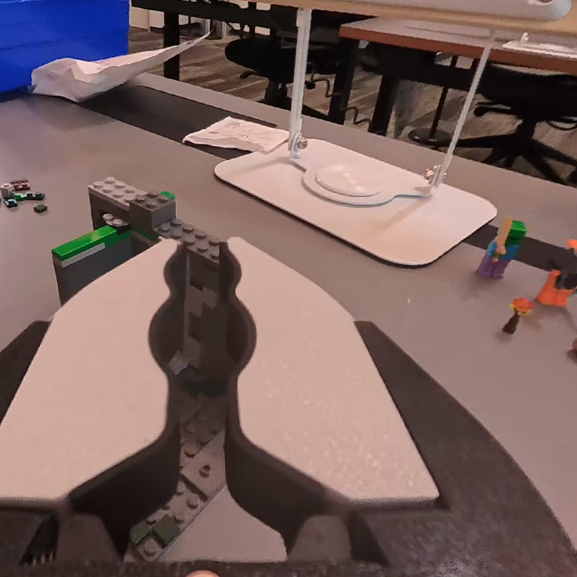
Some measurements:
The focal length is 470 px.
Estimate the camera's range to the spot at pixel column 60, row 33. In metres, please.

0.590 metres

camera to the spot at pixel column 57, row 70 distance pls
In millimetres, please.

533 millimetres

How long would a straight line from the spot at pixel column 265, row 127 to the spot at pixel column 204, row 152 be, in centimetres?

9.8 centimetres

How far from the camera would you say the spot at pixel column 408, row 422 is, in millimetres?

80 millimetres

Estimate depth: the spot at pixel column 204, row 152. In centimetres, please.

49.7 centimetres

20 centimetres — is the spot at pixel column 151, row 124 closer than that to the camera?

No

